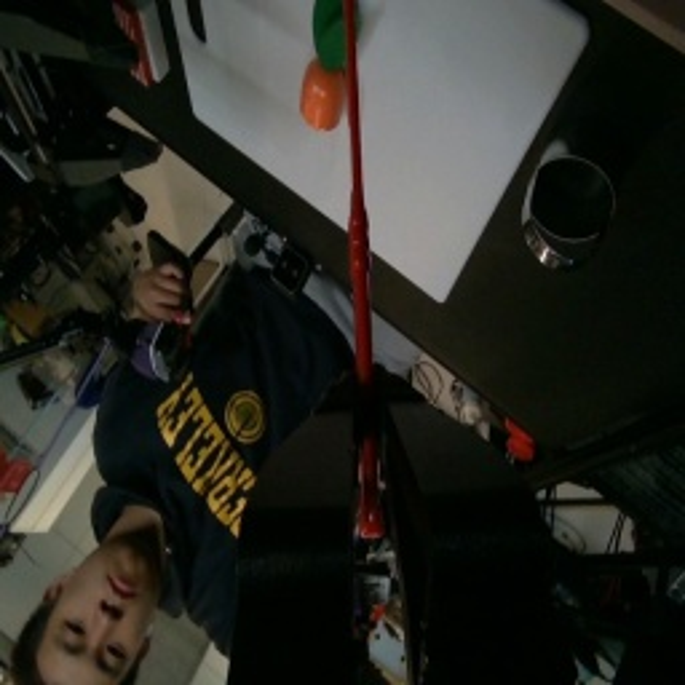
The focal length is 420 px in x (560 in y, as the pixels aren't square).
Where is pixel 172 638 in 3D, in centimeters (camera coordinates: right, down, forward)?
(-121.1, 157.8, 297.6)

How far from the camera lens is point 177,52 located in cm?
53.7

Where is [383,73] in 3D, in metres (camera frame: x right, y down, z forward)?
(0.035, -0.171, 0.353)

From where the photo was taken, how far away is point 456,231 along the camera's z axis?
41.1cm

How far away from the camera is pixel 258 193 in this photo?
626 mm

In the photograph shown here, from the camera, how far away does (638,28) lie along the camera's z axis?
0.757 feet

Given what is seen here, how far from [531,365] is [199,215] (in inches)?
69.83

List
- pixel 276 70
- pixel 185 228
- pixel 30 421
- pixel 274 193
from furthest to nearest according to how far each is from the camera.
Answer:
1. pixel 30 421
2. pixel 185 228
3. pixel 274 193
4. pixel 276 70

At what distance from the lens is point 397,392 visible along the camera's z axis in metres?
0.11

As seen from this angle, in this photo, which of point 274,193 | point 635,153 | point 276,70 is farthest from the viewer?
point 274,193

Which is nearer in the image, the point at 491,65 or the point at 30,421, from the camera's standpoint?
the point at 491,65

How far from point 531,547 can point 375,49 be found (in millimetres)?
345

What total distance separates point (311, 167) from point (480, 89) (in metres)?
0.24

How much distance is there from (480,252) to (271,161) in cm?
29.1

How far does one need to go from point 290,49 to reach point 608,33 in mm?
275

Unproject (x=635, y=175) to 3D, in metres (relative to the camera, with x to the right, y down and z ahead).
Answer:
(0.195, -0.084, 0.276)

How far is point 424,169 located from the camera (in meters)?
0.39

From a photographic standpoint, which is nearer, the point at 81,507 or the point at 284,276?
the point at 284,276

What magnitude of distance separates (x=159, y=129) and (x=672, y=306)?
74.1 centimetres

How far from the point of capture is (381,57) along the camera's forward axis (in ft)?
1.14

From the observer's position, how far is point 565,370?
43.2cm

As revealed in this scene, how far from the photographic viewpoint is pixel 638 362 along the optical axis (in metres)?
0.37

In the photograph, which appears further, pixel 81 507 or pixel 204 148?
pixel 81 507
